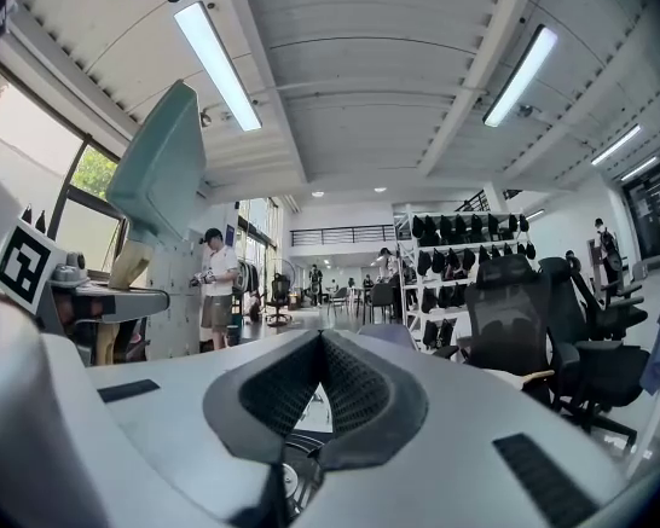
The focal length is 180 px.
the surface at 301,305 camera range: 5224 mm
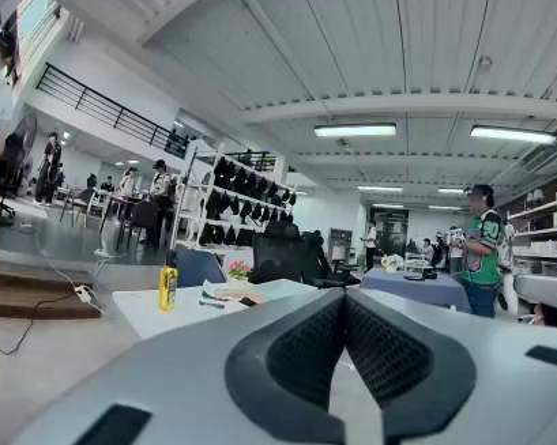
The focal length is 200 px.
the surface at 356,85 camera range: 2010 mm
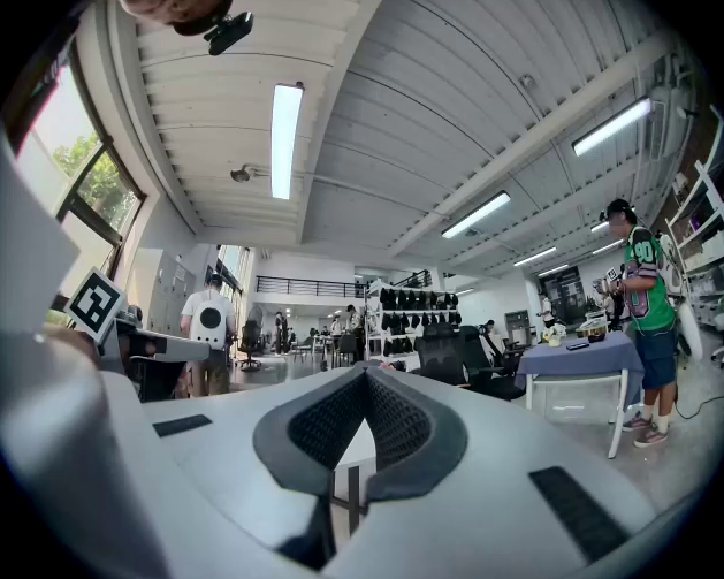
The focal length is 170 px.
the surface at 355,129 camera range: 1332 mm
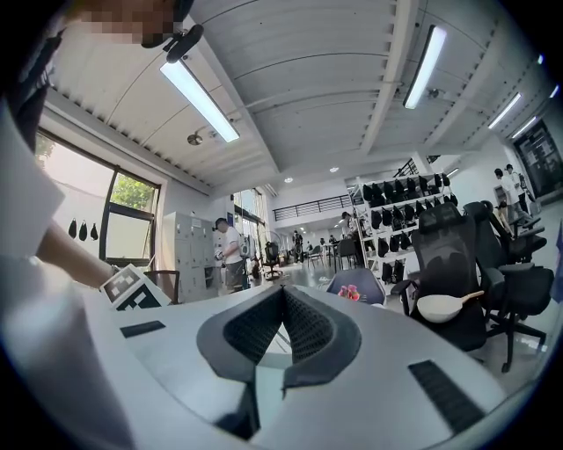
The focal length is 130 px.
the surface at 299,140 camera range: 2211 mm
